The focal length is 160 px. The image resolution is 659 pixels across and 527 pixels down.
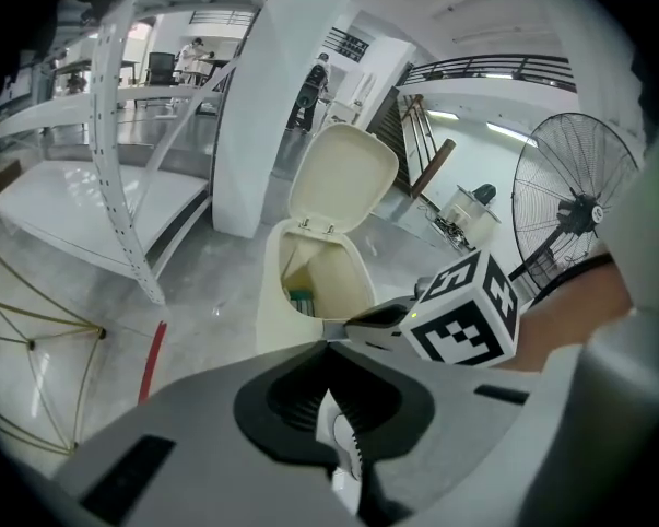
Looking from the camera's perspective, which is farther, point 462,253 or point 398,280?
point 462,253

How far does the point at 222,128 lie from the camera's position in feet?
1.400

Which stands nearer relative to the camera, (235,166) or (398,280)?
(235,166)

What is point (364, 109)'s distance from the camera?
193.6cm

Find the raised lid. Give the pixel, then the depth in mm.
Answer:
[339,183], 315 mm

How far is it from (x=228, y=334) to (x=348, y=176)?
0.610m

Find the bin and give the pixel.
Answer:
(271, 304)

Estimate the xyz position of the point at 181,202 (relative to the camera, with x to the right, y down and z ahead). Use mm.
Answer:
(-608, -250, 516)

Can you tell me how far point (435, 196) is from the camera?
12.352ft

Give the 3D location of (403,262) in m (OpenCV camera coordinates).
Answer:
(0.564, -0.003, 1.190)

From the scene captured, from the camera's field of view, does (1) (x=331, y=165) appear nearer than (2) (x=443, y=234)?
Yes

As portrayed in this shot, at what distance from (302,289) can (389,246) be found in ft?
2.635

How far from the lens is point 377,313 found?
0.699 ft

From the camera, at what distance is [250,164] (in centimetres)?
55.7

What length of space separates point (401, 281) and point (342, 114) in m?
2.755

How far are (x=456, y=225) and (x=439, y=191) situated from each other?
6.479ft

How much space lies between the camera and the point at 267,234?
2.960 ft

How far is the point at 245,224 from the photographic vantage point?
759mm

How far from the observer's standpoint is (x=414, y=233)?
117.1 centimetres
